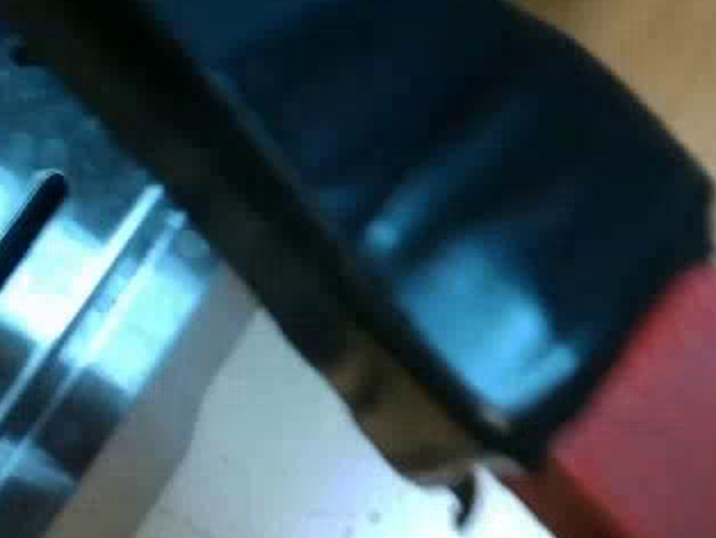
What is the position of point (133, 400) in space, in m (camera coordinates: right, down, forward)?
(-0.036, 0.021, 0.230)

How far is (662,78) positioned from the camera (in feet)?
1.049

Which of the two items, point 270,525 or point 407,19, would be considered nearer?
point 407,19

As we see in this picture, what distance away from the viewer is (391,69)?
0.093 metres

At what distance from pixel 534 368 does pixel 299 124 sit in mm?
22

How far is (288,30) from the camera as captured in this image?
0.093 meters

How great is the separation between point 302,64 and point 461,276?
0.018m

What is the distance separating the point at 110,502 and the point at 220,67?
16.2cm

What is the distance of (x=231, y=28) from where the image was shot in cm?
9.3

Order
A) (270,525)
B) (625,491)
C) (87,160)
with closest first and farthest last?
(625,491) < (87,160) < (270,525)

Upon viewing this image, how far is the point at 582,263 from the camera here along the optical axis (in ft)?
0.285

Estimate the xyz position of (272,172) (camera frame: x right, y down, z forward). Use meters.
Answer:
(-0.005, -0.006, 0.091)

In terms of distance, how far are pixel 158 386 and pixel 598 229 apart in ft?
0.519

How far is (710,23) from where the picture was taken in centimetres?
32.5

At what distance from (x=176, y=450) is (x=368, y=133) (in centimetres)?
18.8

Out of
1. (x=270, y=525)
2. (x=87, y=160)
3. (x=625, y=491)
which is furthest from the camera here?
(x=270, y=525)

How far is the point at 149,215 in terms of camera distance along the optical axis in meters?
0.235

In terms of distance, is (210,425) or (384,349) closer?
(384,349)

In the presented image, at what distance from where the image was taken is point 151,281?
0.234 meters

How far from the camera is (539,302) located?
0.085m

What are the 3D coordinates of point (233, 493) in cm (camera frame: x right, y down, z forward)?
(-2.5, 4.5, 28.0)

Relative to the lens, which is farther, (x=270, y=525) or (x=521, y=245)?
(x=270, y=525)
